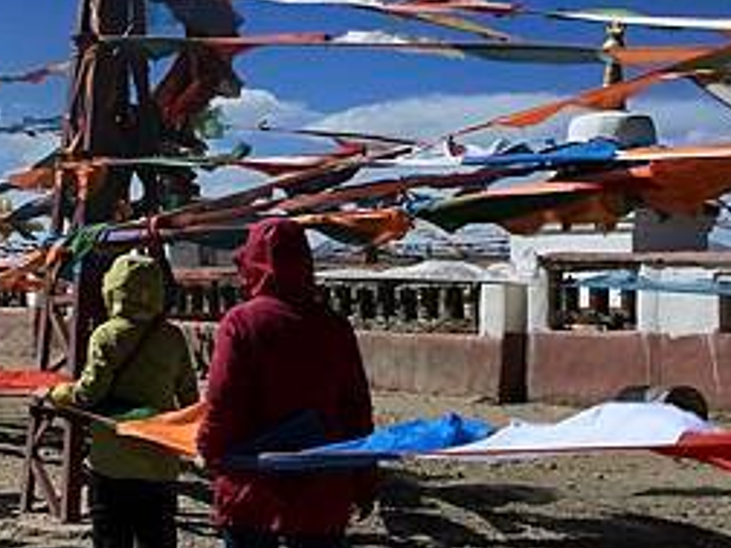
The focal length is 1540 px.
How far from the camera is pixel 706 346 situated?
14.5 m

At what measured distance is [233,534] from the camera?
17.3ft

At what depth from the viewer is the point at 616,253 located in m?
16.4

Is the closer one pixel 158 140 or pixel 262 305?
pixel 262 305

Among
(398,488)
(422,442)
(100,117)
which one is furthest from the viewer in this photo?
(398,488)

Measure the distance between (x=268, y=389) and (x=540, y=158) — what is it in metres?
1.76

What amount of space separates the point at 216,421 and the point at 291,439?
263 millimetres

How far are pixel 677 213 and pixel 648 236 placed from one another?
1032 centimetres

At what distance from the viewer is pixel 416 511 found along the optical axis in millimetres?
10038

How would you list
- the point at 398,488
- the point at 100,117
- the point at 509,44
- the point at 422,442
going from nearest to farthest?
the point at 422,442 → the point at 509,44 → the point at 100,117 → the point at 398,488

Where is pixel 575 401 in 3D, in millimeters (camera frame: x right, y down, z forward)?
(2147, 1300, 15872)

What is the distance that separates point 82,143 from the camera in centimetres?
919

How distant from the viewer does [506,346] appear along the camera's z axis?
16.4m

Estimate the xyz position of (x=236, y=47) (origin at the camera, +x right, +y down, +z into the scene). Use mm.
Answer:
(-699, -1226, 8260)

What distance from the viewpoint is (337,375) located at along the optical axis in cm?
535

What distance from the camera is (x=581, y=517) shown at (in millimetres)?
9934

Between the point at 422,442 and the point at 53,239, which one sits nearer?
the point at 422,442

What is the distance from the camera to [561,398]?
632 inches

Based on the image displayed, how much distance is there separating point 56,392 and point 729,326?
902 centimetres

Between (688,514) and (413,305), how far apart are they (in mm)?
8886

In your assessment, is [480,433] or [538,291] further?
[538,291]

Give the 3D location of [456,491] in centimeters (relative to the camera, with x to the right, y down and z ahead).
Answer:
(64, 153, 1093)

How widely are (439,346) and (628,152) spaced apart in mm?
11121
